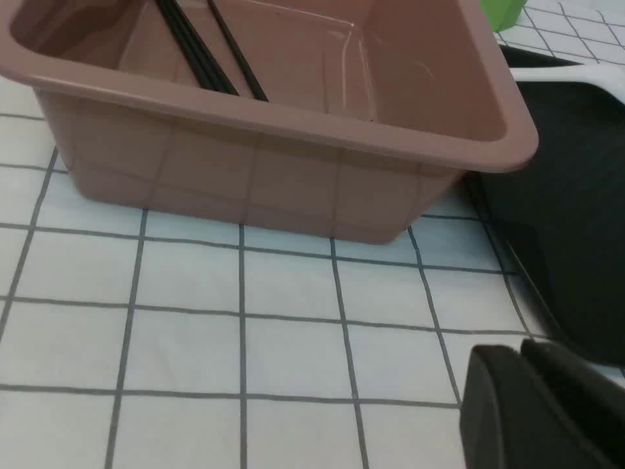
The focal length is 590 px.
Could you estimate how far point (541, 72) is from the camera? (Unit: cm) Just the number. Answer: 46.1
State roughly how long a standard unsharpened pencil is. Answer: About 19 centimetres
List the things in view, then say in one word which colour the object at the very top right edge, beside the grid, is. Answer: Green
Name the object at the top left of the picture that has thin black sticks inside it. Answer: A brownish-pink plastic bin
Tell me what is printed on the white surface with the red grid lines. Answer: The grid lines on the white surface are dark grey or black, not red, and nothing else is visibly printed on it.
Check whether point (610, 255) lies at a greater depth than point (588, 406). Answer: Yes.
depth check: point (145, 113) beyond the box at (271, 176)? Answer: No.
